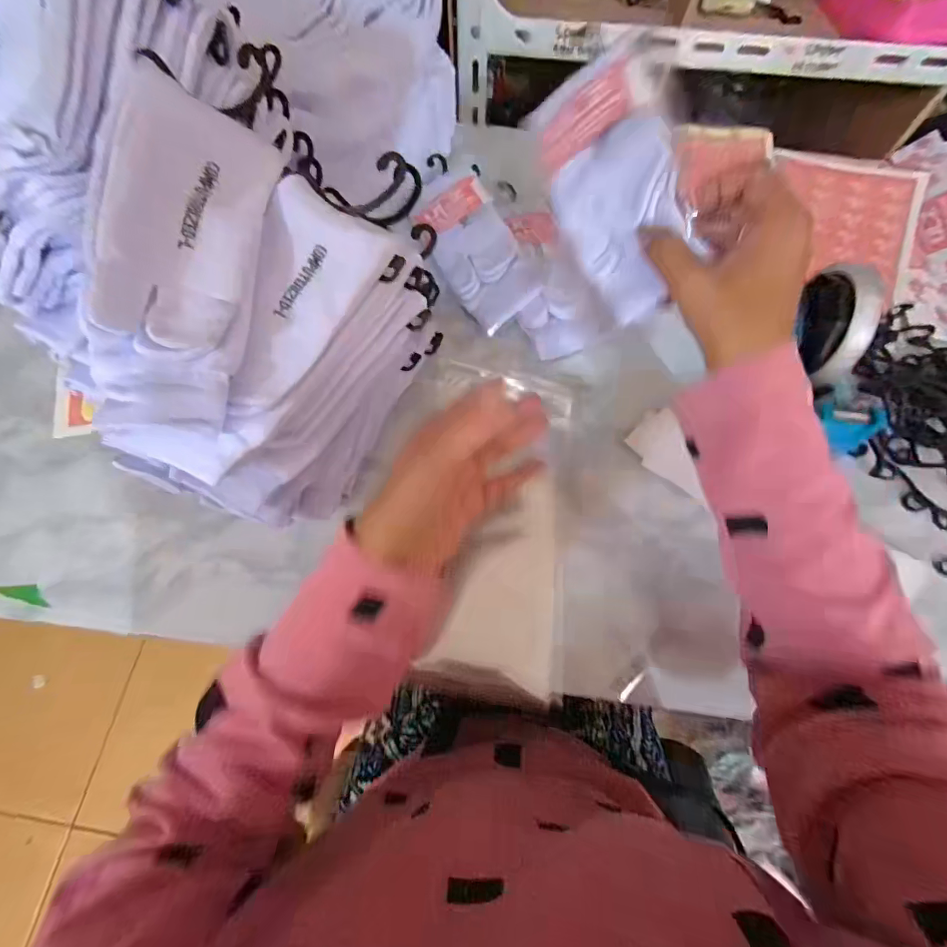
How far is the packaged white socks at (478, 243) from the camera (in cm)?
44.0
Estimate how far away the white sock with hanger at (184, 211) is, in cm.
24.6
